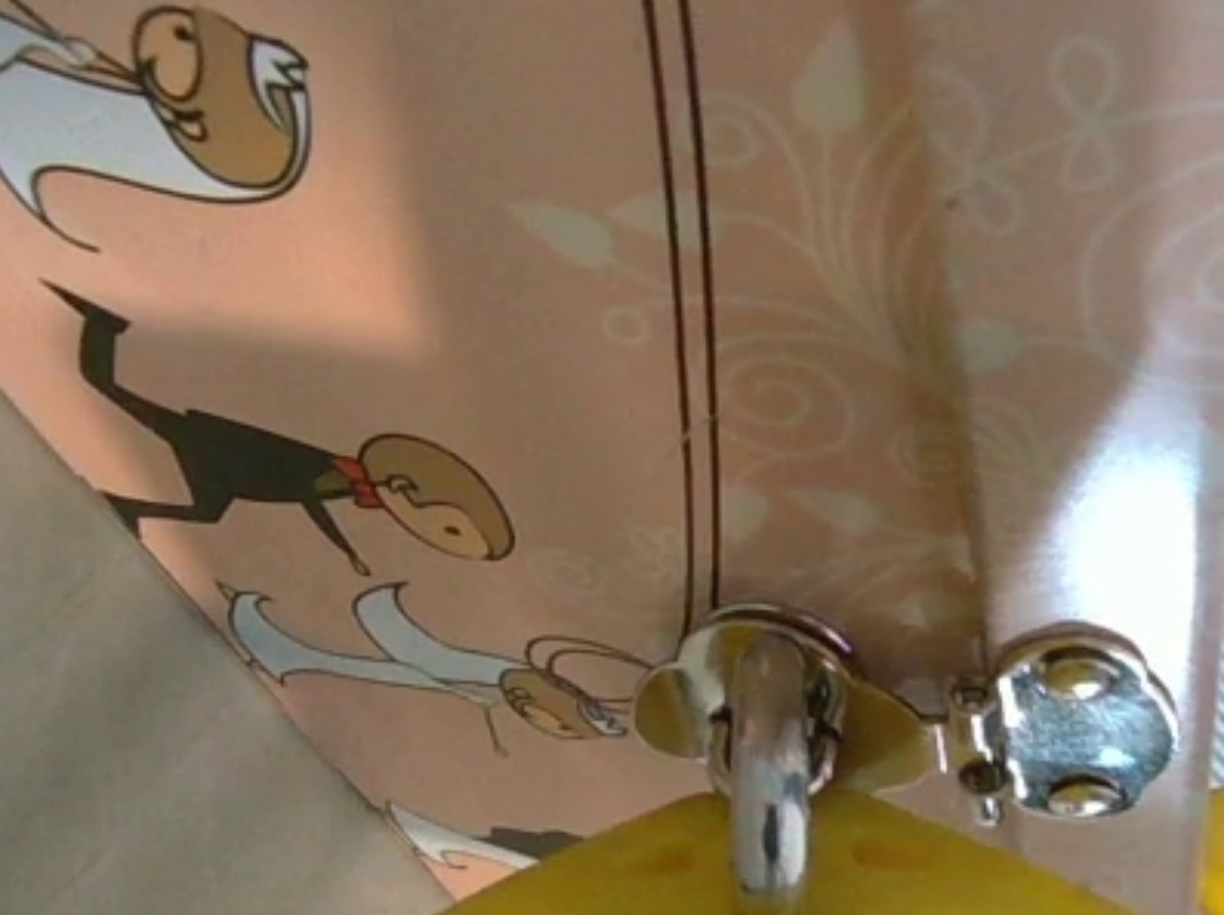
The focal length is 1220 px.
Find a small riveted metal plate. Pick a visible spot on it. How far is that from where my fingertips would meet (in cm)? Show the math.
Where the fingertips would meet: pixel (769, 865), depth ≈ 9.3 cm
Small riveted metal plate: pixel (1089, 725), depth ≈ 8.4 cm
Ahead = object depth - fingertip depth = 8.4 - 9.3 = -0.9 cm
Right of the fingertips ≈ 2.2 cm
Down from the fingertips ≈ -1.3 cm
Distance = sqrt(ahead^2 + right^2 + down^2) = sqrt((-0.9)^2 + 2.2^2 + (-1.3)^2) = 2.7 cm
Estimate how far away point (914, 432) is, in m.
0.074
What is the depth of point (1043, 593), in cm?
7.9
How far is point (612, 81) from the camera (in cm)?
6.1
